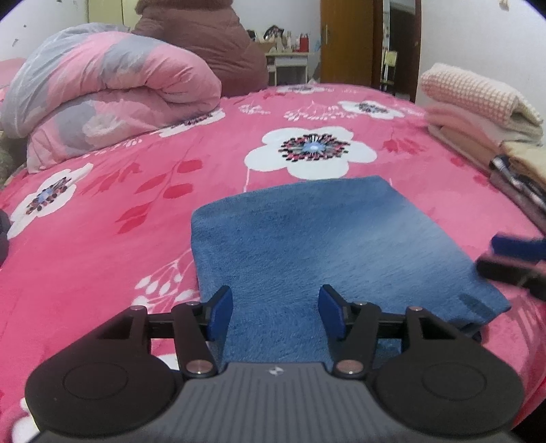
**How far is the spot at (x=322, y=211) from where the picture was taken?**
Approximately 0.231 metres

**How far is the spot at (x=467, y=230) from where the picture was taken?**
Approximately 0.259 metres

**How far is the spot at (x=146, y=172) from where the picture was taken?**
Approximately 0.424 metres

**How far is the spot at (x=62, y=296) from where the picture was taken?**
Approximately 0.205 metres

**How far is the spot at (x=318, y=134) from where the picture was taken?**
Approximately 0.517 metres

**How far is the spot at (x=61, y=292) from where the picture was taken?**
Approximately 0.209 metres

